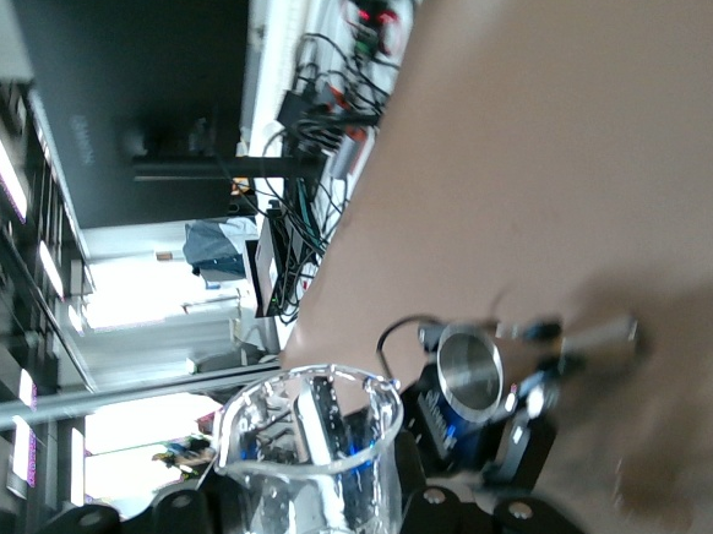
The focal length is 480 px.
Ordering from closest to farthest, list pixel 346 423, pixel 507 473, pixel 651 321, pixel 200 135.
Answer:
pixel 346 423 → pixel 507 473 → pixel 651 321 → pixel 200 135

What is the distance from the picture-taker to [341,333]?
33.04 inches

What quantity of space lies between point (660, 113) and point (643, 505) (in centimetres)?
25.3

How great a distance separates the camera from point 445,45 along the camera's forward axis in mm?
483

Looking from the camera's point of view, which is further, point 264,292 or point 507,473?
point 264,292

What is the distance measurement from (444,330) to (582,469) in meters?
0.164

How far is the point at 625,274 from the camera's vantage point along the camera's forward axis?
1.030ft

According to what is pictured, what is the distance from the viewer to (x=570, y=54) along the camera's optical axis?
0.343 metres

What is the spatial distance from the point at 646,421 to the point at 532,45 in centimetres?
28.8

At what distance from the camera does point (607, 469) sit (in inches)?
13.26

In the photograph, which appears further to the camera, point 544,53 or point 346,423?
point 544,53

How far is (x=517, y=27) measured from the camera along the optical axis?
0.388 m

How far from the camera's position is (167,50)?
73.1cm

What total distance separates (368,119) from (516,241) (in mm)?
322

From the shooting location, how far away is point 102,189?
0.907m

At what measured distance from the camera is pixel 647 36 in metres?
0.289

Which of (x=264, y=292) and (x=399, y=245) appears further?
(x=264, y=292)

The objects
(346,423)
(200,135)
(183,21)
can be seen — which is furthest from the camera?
(200,135)

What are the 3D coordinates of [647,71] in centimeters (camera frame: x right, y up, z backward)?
(17.7, 11.9, -29.1)

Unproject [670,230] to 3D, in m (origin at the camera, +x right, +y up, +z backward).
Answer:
(0.189, 0.022, -0.284)

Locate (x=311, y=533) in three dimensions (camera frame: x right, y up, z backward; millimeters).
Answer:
(-13, -75, -131)

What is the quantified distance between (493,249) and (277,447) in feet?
1.094

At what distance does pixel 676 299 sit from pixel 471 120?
0.249 m
